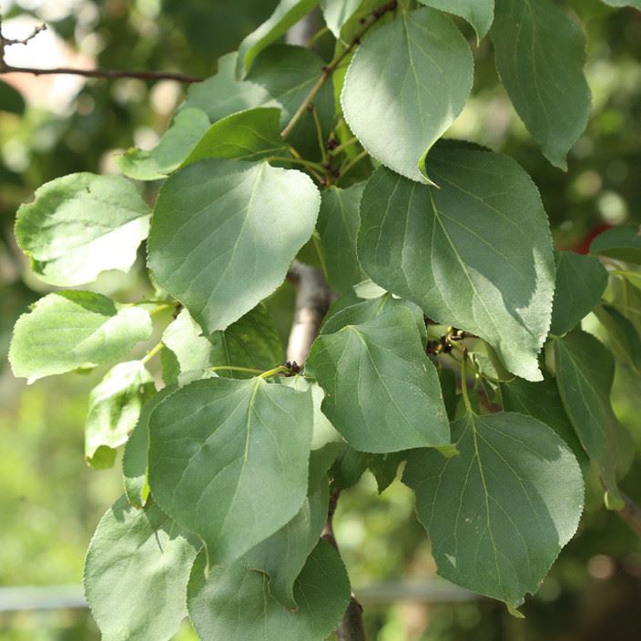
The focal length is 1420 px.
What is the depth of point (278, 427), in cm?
45.2
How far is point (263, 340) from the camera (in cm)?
51.4
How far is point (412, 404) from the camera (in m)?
0.456
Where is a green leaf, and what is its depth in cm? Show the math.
Position in the image: (465, 250)
Edge pixels: (383, 168), (545, 334)
Size in the image = sqrt((545 - 383)^2 + (334 - 168)^2) = 232 px
Actual size: about 8.0 cm
Distance = focal length * actual size / size in the image = 1420 * 8.0 / 232 = 49.0 cm
